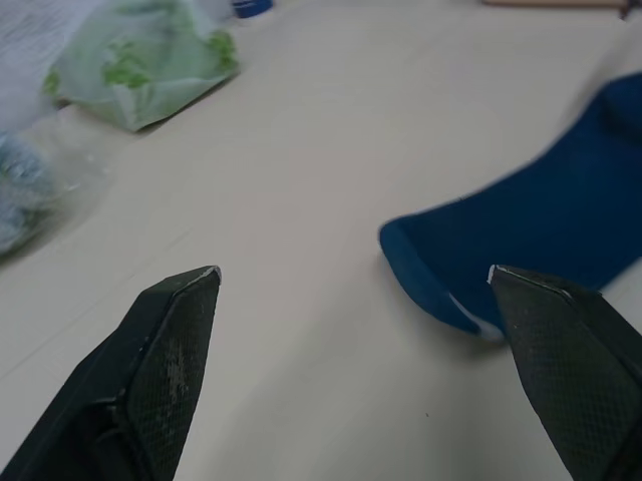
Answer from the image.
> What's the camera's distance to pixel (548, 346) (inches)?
about 3.0 in
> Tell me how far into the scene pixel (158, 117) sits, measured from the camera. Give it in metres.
about 0.400 m
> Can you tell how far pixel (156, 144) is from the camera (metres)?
about 0.381 m
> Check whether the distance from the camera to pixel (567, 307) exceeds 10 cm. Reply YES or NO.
NO
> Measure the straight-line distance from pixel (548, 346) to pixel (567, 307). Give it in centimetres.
about 1.0 cm
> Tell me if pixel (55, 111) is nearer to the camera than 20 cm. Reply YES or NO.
NO
